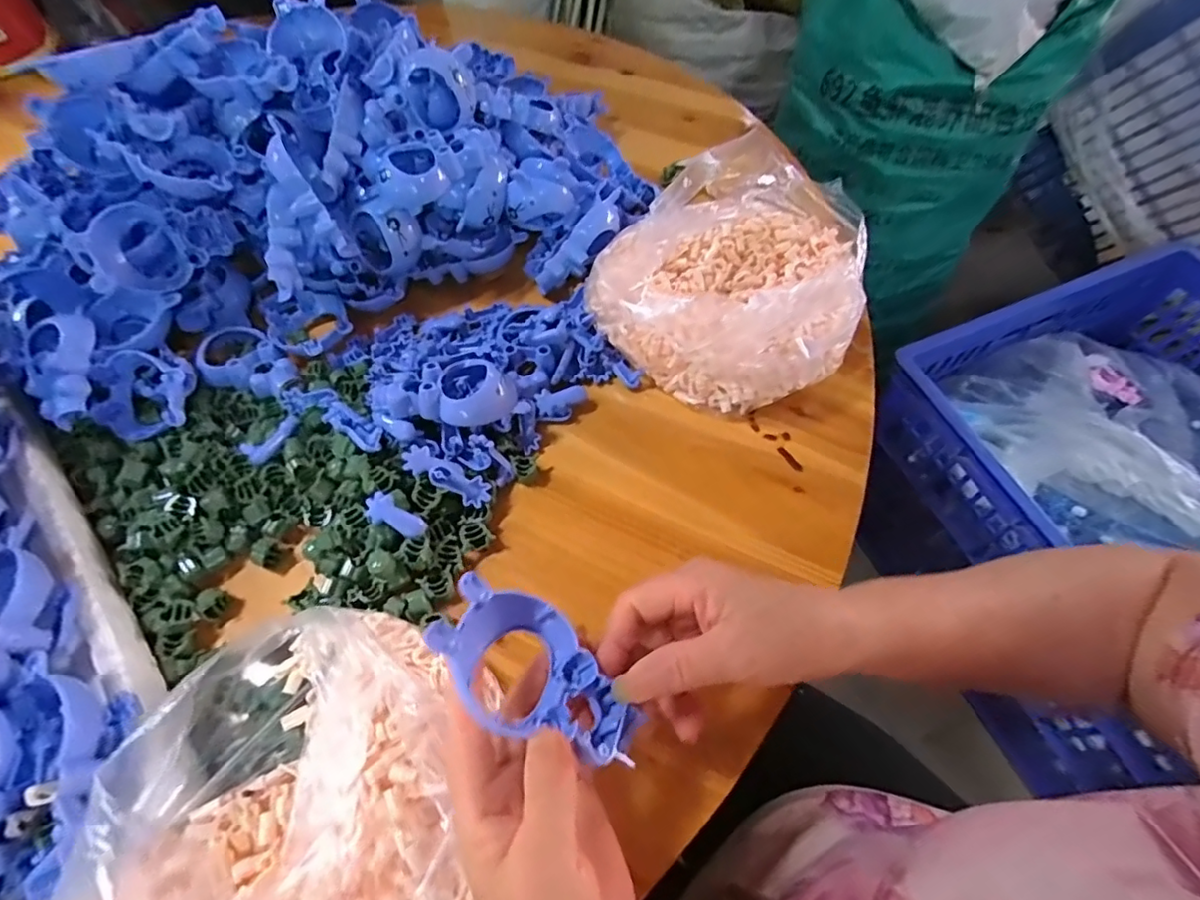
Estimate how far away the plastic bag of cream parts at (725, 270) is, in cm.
43.6
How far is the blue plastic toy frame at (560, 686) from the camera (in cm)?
24.6
